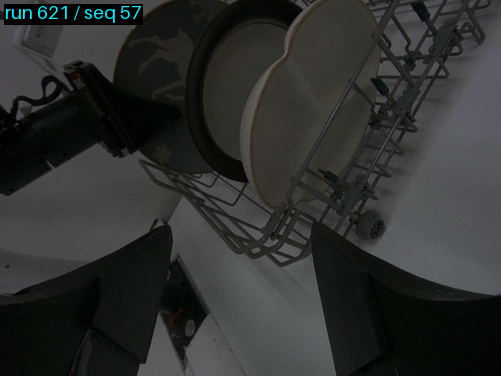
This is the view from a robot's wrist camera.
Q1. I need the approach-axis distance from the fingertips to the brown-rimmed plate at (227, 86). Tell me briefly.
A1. 9.5 inches in the pointing direction.

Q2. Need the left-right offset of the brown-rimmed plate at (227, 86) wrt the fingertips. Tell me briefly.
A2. Looks like 0.9 inches to the left.

